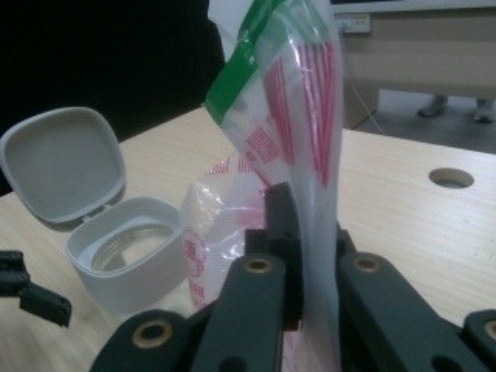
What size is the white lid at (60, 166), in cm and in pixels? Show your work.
Real size ≈ 7.5 cm
Endpoints: (14, 190), (115, 139)
Size in the image = √((115 - 14)² + (190 - 139)²) = 113 px
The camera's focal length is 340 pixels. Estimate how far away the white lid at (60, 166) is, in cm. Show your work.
Distance from the camera = focal length · real size / size in the image = 340 · 7.5 / 113 = 22.6 cm
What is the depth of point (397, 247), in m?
0.33
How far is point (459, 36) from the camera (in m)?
1.41
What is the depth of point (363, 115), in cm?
214.9
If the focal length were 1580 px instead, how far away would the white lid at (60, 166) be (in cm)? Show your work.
Distance from the camera = focal length · real size / size in the image = 1580 · 7.5 / 113 = 104.9 cm
